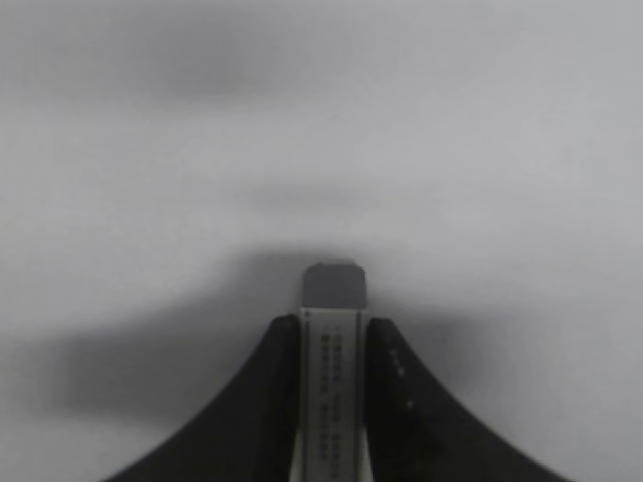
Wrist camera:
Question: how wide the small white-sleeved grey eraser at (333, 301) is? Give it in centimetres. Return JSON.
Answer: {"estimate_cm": 1.5}

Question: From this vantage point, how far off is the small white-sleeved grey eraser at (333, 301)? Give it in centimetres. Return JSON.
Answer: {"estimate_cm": 11.0}

